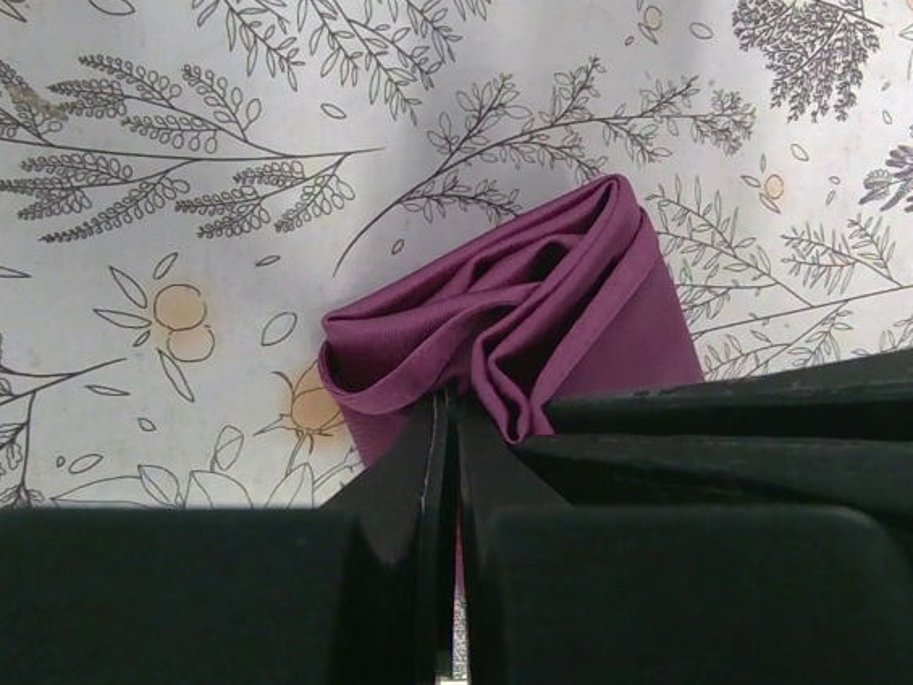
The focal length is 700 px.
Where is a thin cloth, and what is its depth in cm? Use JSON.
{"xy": [534, 320], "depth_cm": 14.5}
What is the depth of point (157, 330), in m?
0.147
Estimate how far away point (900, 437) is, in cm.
9.6
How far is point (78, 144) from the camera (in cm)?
13.6
